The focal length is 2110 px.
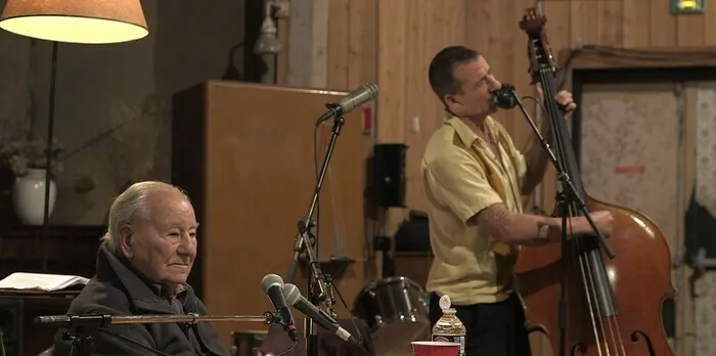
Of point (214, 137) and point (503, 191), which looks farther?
point (214, 137)

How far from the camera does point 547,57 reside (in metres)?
7.04

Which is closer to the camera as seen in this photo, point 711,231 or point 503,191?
point 503,191

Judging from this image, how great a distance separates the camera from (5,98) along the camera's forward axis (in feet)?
32.3

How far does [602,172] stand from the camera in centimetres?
1196

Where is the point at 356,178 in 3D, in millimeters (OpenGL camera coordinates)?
(-8, -3, -10711)

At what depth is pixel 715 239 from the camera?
460 inches

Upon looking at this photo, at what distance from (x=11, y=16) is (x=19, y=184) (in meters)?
2.97

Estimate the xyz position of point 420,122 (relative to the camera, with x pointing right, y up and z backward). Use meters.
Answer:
(0.35, 0.31, -11.85)

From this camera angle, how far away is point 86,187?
10203mm

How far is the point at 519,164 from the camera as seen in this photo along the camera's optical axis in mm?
7172

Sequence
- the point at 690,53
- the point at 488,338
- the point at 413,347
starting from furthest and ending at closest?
the point at 690,53 → the point at 488,338 → the point at 413,347

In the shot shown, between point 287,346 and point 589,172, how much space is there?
528 centimetres

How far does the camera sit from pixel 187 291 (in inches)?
206

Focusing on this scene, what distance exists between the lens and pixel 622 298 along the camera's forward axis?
21.4ft

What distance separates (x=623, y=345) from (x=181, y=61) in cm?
497

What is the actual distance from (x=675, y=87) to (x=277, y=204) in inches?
111

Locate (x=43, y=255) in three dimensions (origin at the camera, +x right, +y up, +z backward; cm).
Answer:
(-132, -32, -887)

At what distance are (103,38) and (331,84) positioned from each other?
4304mm

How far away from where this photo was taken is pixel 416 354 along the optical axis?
459cm

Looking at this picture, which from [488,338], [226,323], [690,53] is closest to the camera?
[488,338]

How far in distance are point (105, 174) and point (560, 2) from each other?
120 inches

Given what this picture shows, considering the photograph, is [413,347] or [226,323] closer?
[413,347]
